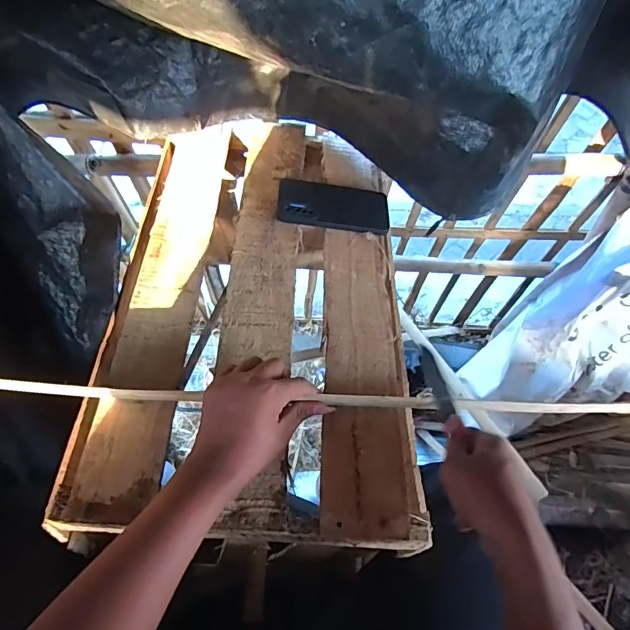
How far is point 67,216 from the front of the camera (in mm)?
689

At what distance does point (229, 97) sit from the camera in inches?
26.86

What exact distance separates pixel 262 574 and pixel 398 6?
0.692 m

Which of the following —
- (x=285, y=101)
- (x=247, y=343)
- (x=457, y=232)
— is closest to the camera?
(x=247, y=343)

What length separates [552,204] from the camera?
0.994 m

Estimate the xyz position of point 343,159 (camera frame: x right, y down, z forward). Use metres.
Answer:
(0.045, -0.246, 0.723)

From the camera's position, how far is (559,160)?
804mm

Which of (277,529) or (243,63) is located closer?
(277,529)

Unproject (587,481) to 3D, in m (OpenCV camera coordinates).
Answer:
(0.609, 0.371, 1.019)

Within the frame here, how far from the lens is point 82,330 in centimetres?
78.2

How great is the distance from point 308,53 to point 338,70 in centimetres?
3.4

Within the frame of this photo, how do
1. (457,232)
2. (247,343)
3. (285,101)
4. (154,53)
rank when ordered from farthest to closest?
(457,232), (285,101), (154,53), (247,343)

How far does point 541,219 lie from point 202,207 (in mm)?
787

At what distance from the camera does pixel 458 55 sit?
0.424 m

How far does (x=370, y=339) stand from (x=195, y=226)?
0.277 metres

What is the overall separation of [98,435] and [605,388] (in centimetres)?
91.4

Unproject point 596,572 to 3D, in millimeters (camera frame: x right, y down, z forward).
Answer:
(627, 575, 1019)

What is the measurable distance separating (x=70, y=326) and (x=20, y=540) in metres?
0.327

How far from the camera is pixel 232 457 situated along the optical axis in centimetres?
40.1

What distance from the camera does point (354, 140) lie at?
704 millimetres

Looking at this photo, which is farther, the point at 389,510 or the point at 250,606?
the point at 250,606

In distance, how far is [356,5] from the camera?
0.388m

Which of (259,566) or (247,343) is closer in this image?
(247,343)
